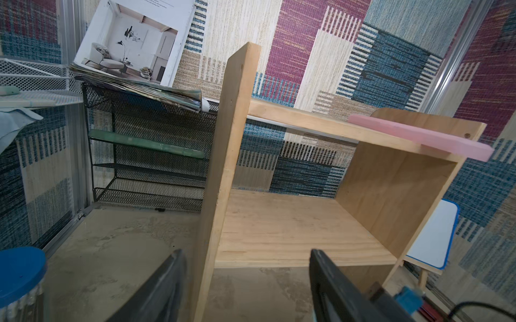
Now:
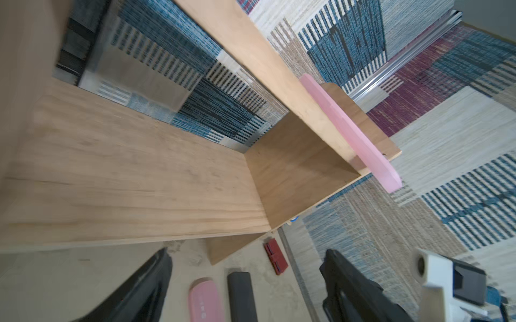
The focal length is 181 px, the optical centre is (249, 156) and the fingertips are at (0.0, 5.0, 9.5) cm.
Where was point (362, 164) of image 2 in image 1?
[440, 150]
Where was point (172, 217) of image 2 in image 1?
[296, 248]
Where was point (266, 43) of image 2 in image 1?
[312, 113]
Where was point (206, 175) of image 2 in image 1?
[309, 219]
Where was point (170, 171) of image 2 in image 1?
[282, 220]
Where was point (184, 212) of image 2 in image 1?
[303, 245]
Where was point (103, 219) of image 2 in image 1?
[256, 249]
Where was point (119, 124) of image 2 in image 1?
[244, 199]
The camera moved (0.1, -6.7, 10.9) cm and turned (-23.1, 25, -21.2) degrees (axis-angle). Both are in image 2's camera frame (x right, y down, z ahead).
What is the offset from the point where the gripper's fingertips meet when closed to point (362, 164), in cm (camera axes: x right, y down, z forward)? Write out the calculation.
Same point in image 1: (440, 150)
Lens distortion: small
Corrected for the turn = (440, 150) rotated by (23.1, -25, 21.2) degrees = (328, 128)
Parallax in y = 128 - 164 = -36 px
Pixels from centre = 128 - 156 = -28 px
Depth = (focal length * move down - pixels from centre * move ahead) / parallax = (181 * (-6.7) - (-28) * 10.9) / (-36) = (-1212.7 - (-305.2)) / (-36) = -907.5 / (-36) = 25.2 cm
Right of the camera = (x - centre x) * depth / focal length = (362 - 249) * 25.2 / 181 = 15.7 cm
Down from the camera = (y - centre y) * depth / focal length = (164 - 156) * 25.2 / 181 = 1.1 cm
From the fingertips = (right, down, depth) - fingertips = (15.7, 1.1, 25.2) - (0.0, 5.0, 9.5) = (15.7, -3.9, 15.7) cm
Between the fingers? no
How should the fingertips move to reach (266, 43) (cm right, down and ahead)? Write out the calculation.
Same point in image 1: (312, 113)
Lens distortion: small
Corrected for the turn = (312, 113) rotated by (23.1, -25, 21.2) degrees = (262, 46)
Parallax in x = 262 - 266 = -4 px, too small to triangulate
Estimated depth ~ 8.7 cm
Right of the camera ~ 0.8 cm
Down from the camera ~ -5.1 cm
From the fingertips = (right, down, depth) - fingertips = (0.8, -5.1, 8.7) - (0.0, 5.0, 9.5) = (0.8, -10.1, -0.8) cm
Between the fingers? no
